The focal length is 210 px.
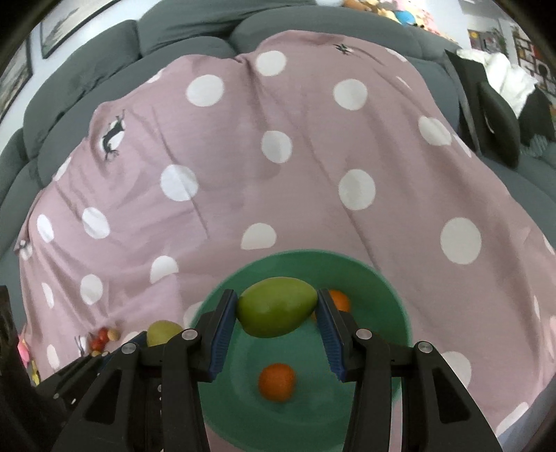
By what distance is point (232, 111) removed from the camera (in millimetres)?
329

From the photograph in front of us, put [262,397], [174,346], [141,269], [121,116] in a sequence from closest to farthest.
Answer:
[174,346] < [262,397] < [121,116] < [141,269]

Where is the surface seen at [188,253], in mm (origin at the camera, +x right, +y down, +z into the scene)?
(-174, 30, 397)

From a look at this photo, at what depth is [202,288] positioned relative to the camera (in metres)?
0.310

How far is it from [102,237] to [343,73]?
1.903ft

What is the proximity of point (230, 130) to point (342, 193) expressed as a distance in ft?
0.744

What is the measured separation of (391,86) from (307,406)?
1.723 feet

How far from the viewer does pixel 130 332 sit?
30.8 centimetres

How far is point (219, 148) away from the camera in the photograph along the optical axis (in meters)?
0.348

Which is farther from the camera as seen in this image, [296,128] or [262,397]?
[296,128]

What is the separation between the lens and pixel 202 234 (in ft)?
1.294

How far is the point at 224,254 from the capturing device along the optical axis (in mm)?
388

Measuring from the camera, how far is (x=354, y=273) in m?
0.209

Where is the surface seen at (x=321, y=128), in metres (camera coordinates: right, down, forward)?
(0.082, -0.200, 0.351)

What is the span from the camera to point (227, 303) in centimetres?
10.4

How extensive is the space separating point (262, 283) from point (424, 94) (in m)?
0.531

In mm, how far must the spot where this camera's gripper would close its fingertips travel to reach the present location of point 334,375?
142

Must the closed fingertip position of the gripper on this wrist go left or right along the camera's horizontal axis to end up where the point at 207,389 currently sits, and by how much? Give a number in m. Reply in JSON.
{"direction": "left", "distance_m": 0.068}

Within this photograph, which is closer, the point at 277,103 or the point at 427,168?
the point at 427,168

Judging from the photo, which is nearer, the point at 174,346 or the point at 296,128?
the point at 174,346

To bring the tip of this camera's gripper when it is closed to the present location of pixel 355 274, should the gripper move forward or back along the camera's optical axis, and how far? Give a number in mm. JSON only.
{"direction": "forward", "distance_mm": 80}

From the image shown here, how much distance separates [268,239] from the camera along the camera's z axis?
0.385 m

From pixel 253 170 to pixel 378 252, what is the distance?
0.866 feet

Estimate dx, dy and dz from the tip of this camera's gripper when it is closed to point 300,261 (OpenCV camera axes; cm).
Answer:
(2.6, -1.1, 11.1)

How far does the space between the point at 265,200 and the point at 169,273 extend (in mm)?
240

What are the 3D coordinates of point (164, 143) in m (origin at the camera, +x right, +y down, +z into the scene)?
(-0.193, -0.163, 0.306)

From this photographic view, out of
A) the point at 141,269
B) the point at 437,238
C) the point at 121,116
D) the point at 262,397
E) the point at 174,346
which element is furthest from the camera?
the point at 141,269
